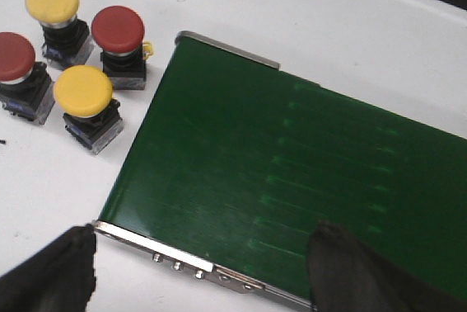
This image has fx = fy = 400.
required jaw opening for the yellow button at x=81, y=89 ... 3.8 centimeters
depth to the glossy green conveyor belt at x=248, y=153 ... 27.7 centimeters
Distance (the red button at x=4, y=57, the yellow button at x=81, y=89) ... 5.7 centimeters
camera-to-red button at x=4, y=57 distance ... 27.6 centimeters
